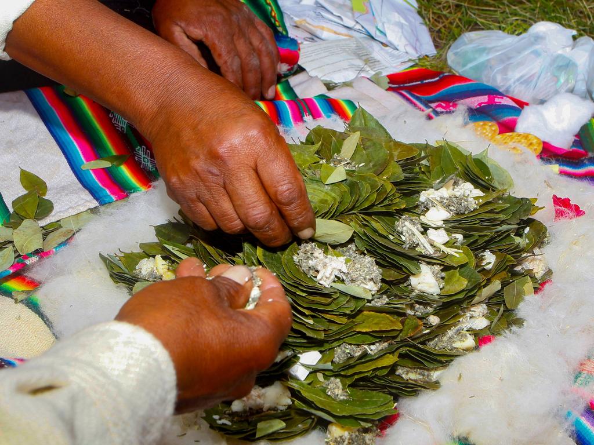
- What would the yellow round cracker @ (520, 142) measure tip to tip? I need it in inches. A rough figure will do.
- 2 inches
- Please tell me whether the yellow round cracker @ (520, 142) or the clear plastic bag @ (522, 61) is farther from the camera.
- The clear plastic bag
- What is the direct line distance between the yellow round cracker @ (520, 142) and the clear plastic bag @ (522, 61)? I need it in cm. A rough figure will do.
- 23 centimeters
